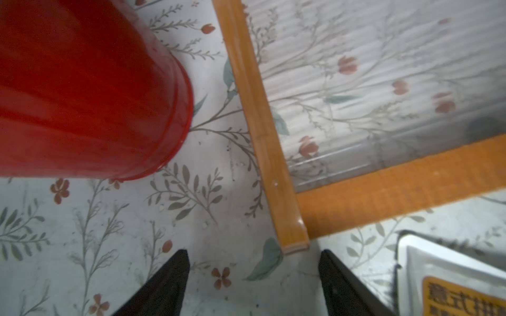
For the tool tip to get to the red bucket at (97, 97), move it 5.6 cm left, 7.8 cm up and 0.4 cm forward.
